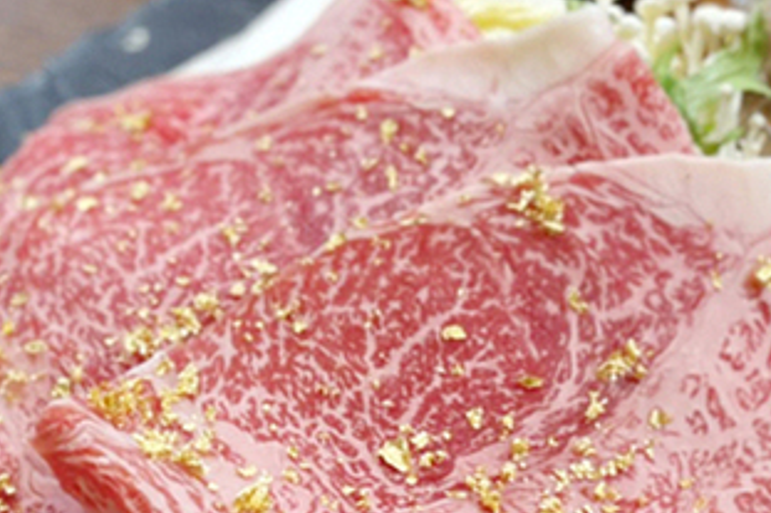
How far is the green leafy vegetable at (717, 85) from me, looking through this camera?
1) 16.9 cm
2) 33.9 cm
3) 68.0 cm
3
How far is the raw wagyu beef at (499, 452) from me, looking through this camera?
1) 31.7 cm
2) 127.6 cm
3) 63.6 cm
3
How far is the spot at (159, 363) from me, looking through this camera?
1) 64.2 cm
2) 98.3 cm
1
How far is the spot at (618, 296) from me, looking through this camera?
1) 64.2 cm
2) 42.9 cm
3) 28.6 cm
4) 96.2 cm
1
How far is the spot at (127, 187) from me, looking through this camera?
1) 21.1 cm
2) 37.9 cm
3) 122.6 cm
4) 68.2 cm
4
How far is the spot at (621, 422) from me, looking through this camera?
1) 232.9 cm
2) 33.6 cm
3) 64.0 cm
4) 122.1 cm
3
